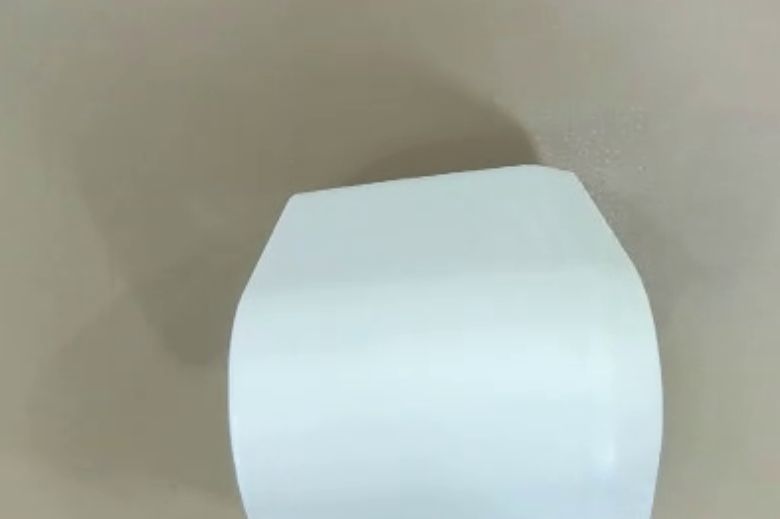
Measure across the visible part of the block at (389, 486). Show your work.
Physical span: about 4.6 cm
Opposite edges: (242, 497), (657, 468)
Span in pixels = sqrt((657 - 242)^2 + (497 - 468)^2) = 416 px
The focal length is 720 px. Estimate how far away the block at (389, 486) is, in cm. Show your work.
Distance = focal length * physical span / span in pixels = 720 * 4.6 / 416 = 8.0 cm
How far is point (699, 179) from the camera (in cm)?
13.3
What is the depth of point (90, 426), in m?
0.158
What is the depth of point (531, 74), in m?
0.123
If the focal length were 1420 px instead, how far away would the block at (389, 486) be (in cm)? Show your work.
Distance = focal length * physical span / span in pixels = 1420 * 4.6 / 416 = 15.7 cm
